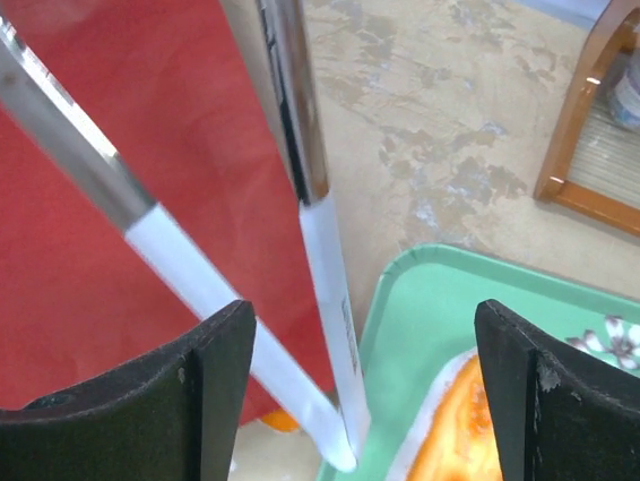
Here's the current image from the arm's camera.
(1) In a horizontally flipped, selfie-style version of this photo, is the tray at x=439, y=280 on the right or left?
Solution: Left.
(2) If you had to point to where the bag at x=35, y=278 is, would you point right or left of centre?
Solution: Left.
